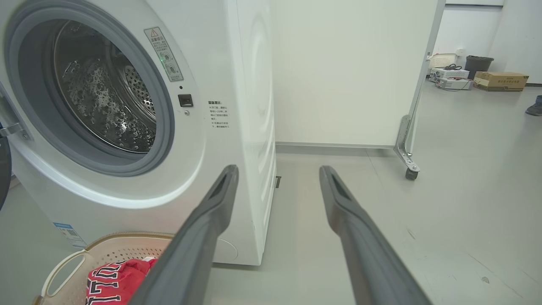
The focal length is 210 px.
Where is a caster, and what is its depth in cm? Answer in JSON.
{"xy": [411, 175], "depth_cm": 88.4}
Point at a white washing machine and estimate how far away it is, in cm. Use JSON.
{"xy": [166, 120], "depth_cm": 37.2}
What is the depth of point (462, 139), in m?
1.20
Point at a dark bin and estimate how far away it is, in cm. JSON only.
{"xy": [479, 62], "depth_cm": 229.9}
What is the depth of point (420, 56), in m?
0.79
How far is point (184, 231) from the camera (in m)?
0.07
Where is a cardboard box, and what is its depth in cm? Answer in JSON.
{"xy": [490, 81], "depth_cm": 210.2}
